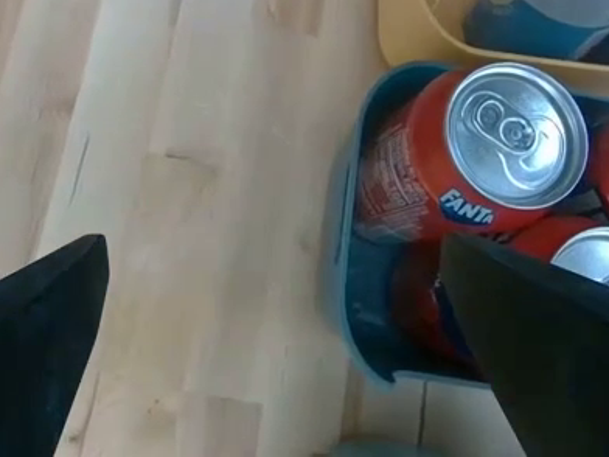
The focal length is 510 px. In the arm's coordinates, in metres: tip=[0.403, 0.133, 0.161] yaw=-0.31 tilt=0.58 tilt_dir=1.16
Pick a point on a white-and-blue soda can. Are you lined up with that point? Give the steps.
White-and-blue soda can: pixel (555, 3)
Where the gripper would land: (239, 277)
Offset right in the image: about 0.139 m
Offset up in the image: about 0.121 m
Image right, in the arm's axes = (cos(yaw), sin(yaw)) = (cos(-0.31), sin(-0.31)) = (0.952, -0.305)
Image up, in the arm's axes = (-sin(yaw), cos(yaw)) = (0.305, 0.952)
Move = offset right * image right + offset up * image up = 0.139 * (0.952, -0.305) + 0.121 * (0.305, 0.952) = (0.169, 0.073) m
New position = tip + move = (0.403, 0.133) + (0.169, 0.073) = (0.572, 0.206) m
Length of the move = sqrt(0.169^2 + 0.073^2) = 0.184 m
Lined up (within 0.02 m)? 0.184 >= 0.02, so no
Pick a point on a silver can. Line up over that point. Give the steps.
Silver can: pixel (516, 129)
Where the gripper would land: (239, 277)
Offset right in the image: about 0.090 m
Offset up in the image: about 0.049 m
Image right, in the arm's axes = (cos(yaw), sin(yaw)) = (cos(-0.31), sin(-0.31)) = (0.952, -0.305)
Image up, in the arm's axes = (-sin(yaw), cos(yaw)) = (0.305, 0.952)
Move = offset right * image right + offset up * image up = 0.090 * (0.952, -0.305) + 0.049 * (0.305, 0.952) = (0.101, 0.019) m
New position = tip + move = (0.403, 0.133) + (0.101, 0.019) = (0.504, 0.152) m
Length of the move = sqrt(0.101^2 + 0.019^2) = 0.103 m
Already lined up (within 0.02 m)? 0.103 >= 0.02, so no
